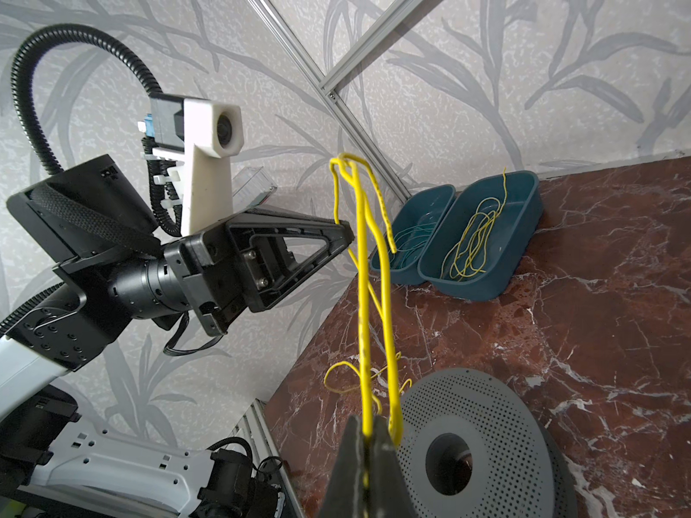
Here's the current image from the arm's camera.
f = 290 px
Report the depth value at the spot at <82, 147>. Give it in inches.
~24.5 inches

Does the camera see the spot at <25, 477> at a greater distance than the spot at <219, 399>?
No

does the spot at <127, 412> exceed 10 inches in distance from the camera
Yes

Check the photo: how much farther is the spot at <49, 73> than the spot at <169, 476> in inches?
~7.1 inches

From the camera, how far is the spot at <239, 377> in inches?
~31.2 inches

